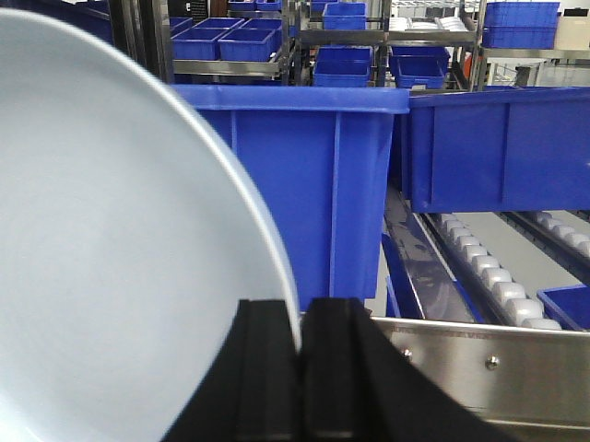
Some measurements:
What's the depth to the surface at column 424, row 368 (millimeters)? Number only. 323
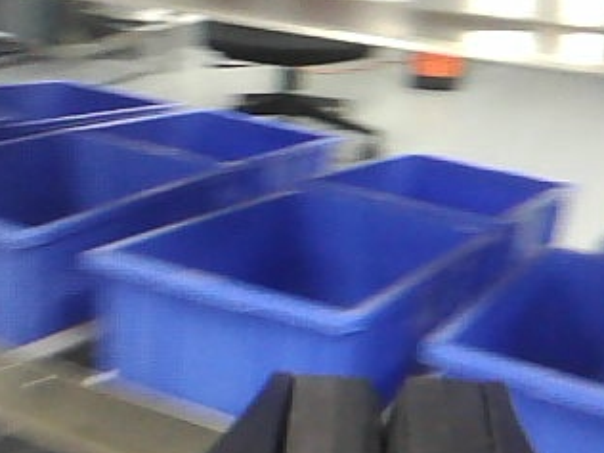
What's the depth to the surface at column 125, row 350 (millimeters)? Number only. 1131
